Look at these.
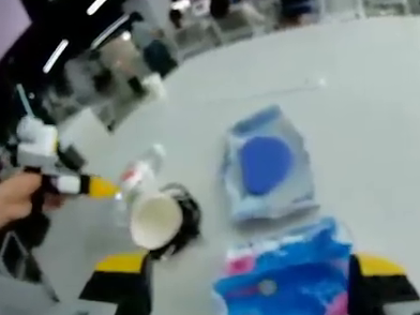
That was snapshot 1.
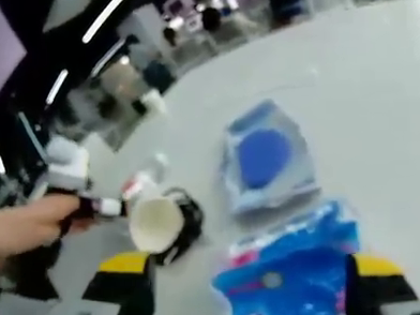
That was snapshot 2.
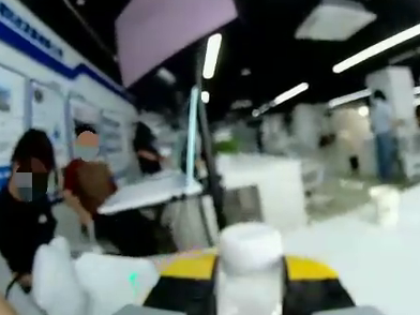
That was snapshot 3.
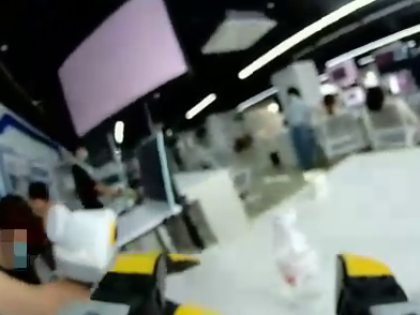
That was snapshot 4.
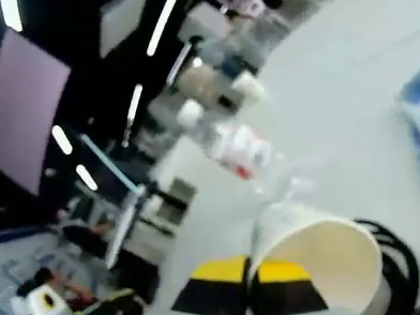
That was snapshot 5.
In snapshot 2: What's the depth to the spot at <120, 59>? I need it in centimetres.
approximately 478.7 cm
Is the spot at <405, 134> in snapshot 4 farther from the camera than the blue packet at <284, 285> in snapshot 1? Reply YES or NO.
YES
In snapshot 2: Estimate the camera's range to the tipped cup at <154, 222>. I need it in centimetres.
approximately 27.8 cm
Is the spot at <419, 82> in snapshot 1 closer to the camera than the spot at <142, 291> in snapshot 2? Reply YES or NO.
NO
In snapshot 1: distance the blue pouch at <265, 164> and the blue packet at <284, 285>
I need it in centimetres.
approximately 17.4 cm
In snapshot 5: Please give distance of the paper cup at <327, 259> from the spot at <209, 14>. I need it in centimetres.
approximately 602.5 cm
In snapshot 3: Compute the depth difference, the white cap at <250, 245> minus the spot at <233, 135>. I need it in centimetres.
approximately -508.7 cm
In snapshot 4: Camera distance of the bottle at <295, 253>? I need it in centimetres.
approximately 27.0 cm
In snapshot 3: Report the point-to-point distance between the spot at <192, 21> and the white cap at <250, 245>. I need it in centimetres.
approximately 57.6 cm
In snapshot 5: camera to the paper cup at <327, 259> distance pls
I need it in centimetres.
approximately 11.4 cm
